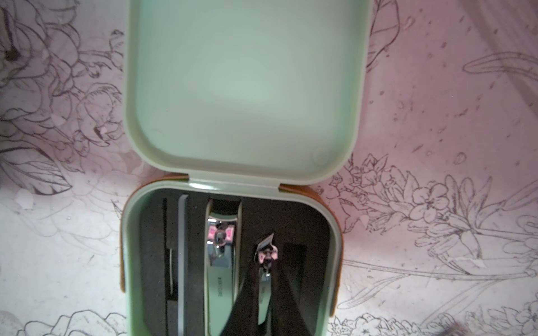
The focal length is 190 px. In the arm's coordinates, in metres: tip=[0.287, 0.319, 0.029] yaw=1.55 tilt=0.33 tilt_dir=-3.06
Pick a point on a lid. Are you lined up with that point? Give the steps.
Lid: at (245, 74)
Spot straight below the gripper: (266, 271)
Gap right in the picture ≈ -0.012 m
Gap up in the picture ≈ 0.092 m
Picture right, in the arm's axes = (cos(yaw), sin(yaw)) = (cos(1.55), sin(1.55)) = (0.021, 1.000)
Picture up, in the arm's axes = (-sin(yaw), cos(yaw)) = (-1.000, 0.021)
Move = gap right × picture right + gap up × picture up = -0.012 × (0.021, 1.000) + 0.092 × (-1.000, 0.021) = (-0.092, -0.010) m
Target = tip + move = (0.287, 0.319) + (-0.092, -0.010) = (0.195, 0.309) m
Distance to move = √((-0.092)² + (-0.010)²) = 0.093 m
Lined up (within 0.02 m)? 0.093 ≥ 0.02, so no
